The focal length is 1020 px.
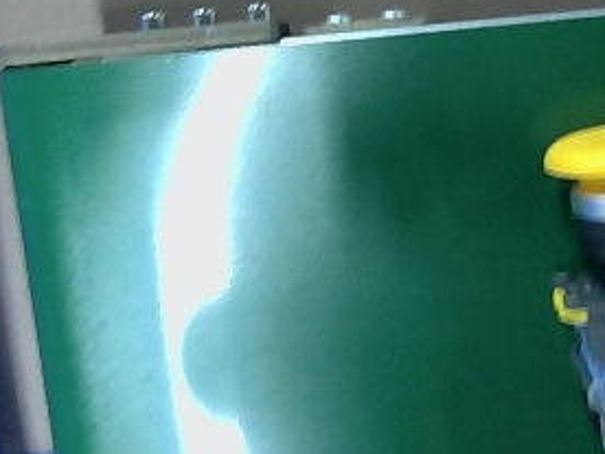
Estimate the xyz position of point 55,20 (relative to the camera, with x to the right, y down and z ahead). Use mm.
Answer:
(-81, -69, 343)

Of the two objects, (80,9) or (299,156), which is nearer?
(299,156)

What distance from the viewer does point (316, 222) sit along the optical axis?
27.5 centimetres

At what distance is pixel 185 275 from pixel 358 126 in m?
0.063

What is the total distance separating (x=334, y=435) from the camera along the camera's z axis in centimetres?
28.6

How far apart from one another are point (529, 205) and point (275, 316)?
0.248ft

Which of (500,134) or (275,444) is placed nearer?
(500,134)

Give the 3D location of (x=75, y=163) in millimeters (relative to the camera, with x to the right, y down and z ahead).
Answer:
(-61, -17, 280)

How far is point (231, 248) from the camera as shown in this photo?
0.916 feet

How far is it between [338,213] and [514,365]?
0.063 meters

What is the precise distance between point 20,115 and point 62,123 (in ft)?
0.037

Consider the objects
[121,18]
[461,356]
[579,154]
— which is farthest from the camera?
[121,18]

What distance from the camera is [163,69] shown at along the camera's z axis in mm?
271

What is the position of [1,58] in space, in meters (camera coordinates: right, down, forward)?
(-0.079, -0.045, 0.274)

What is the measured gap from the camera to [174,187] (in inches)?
10.93

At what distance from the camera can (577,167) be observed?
0.843 feet

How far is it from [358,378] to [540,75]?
96mm

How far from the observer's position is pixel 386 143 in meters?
0.268

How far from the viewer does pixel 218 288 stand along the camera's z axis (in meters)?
0.282

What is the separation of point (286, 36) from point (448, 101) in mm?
47

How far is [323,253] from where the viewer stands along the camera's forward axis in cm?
27.6

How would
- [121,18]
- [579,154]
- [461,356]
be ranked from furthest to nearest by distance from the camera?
[121,18]
[461,356]
[579,154]

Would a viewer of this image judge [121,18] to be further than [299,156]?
Yes
